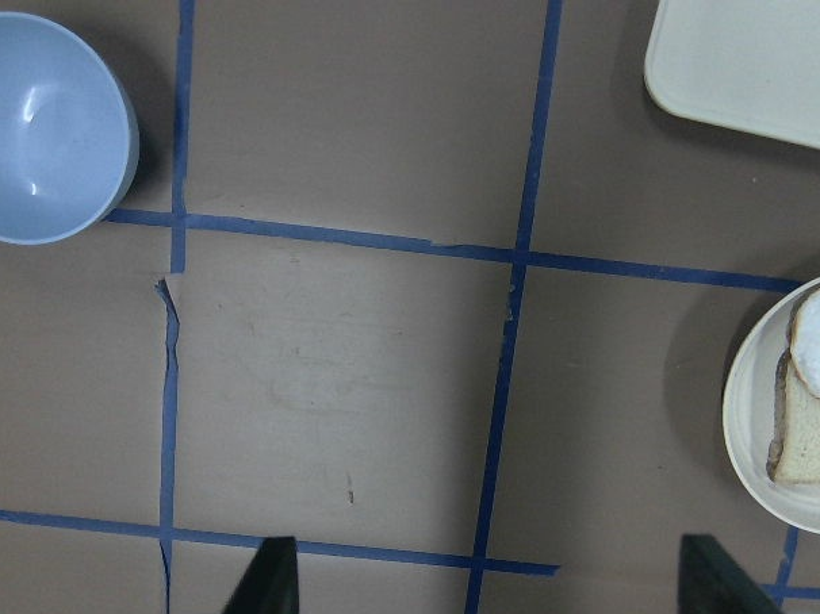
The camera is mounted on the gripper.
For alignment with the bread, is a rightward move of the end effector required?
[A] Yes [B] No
[A] Yes
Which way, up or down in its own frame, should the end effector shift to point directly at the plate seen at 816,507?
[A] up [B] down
[B] down
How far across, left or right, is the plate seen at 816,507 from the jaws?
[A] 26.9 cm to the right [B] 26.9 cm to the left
[A] 26.9 cm to the right
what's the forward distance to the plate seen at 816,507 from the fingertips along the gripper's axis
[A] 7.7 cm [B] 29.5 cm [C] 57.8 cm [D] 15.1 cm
[B] 29.5 cm
